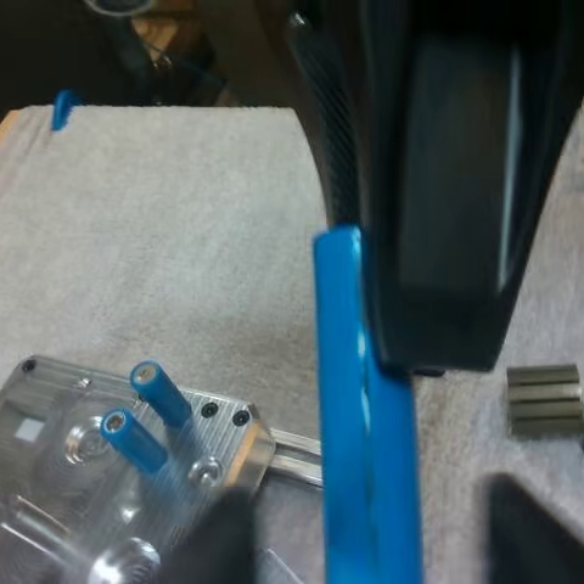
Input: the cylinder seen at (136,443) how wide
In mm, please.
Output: Best guess: 19 millimetres.
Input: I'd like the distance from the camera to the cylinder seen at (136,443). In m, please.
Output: That's 0.403 metres.
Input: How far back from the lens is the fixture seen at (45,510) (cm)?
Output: Roughly 42.5 centimetres.
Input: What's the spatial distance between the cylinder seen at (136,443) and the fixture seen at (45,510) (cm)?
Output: About 7.4 centimetres apart.
